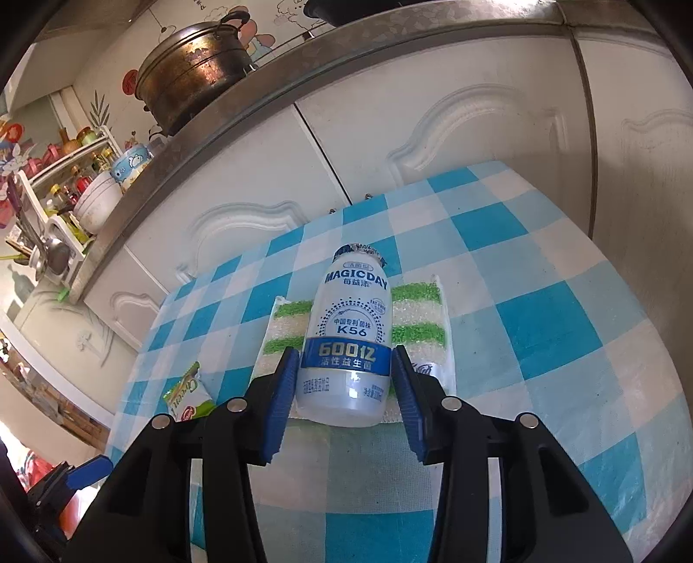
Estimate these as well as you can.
Does pixel [412, 123] lie farther from the camera than pixel [145, 282]? (Y/N)
=> N
Does pixel [471, 280] lie farther from the camera than pixel [278, 443]? (Y/N)
=> Y
Does pixel [217, 296] lie farther from the camera than pixel [419, 428]? (Y/N)
=> Y
How far into the scene is pixel [437, 75], counting from the camera? Answer in a sentence.
=> I'd say 0.223 meters.
